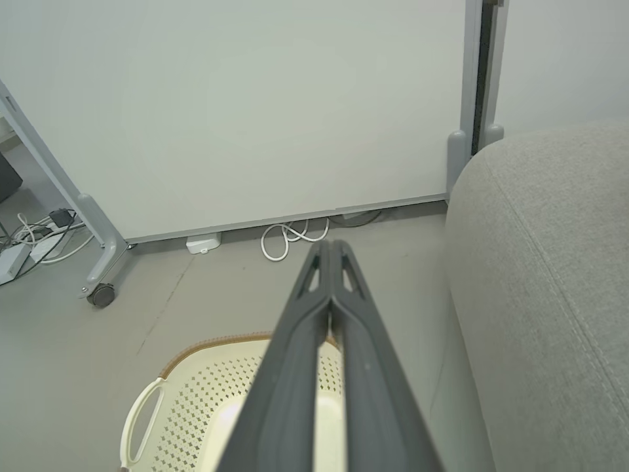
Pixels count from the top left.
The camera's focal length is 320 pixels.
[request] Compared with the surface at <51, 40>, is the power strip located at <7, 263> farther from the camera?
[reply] Yes
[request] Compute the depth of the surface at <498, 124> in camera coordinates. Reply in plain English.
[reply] The range from the camera to the surface at <498, 124> is 67.7cm.
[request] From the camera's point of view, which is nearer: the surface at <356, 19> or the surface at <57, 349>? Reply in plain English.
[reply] Of the surface at <356, 19> and the surface at <57, 349>, the lower depth value goes to the surface at <356, 19>.
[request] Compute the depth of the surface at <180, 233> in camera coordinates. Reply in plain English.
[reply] The surface at <180, 233> appears at a camera distance of 93.5cm.
